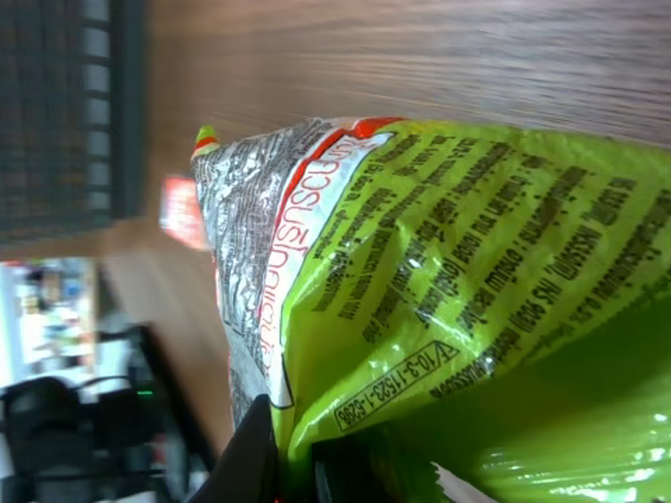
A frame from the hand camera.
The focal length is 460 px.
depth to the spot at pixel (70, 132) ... 0.477 metres
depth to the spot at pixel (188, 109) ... 0.395 metres
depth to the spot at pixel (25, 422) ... 0.367 metres
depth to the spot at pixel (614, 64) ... 0.124 metres
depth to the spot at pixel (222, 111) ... 0.334 metres
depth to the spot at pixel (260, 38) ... 0.278 metres
